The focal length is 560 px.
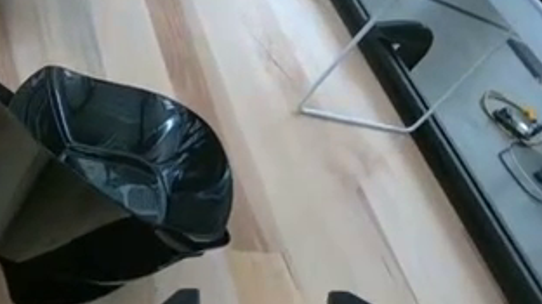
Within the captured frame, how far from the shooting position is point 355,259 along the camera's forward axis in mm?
342

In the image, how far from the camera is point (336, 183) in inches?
15.20

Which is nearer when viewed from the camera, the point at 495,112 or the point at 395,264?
the point at 395,264

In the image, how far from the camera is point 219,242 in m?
0.207

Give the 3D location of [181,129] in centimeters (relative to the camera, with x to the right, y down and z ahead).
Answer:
(-3.8, -0.9, 23.4)

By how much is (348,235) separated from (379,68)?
228 mm

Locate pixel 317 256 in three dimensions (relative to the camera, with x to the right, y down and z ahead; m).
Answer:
(0.026, 0.060, 0.324)

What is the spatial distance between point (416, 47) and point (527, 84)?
4063mm

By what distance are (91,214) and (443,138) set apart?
0.378 meters

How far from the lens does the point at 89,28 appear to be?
35.0 cm

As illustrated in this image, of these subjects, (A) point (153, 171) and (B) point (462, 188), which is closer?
(A) point (153, 171)

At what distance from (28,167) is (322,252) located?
8.47 inches

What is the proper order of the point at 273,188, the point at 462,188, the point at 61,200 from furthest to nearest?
the point at 462,188 > the point at 273,188 > the point at 61,200

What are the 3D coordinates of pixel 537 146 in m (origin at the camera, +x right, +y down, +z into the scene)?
(1.552, -0.017, 3.500)

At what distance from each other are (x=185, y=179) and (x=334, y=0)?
424mm

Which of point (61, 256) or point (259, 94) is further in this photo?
point (259, 94)

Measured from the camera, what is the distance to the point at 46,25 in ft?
1.079

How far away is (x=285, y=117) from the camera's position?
0.407 m

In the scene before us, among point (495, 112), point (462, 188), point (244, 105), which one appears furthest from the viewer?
point (495, 112)

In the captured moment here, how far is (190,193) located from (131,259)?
4.1 centimetres

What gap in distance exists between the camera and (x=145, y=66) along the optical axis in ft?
1.163

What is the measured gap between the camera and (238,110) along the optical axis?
1.245ft

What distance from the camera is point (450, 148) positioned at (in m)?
0.475
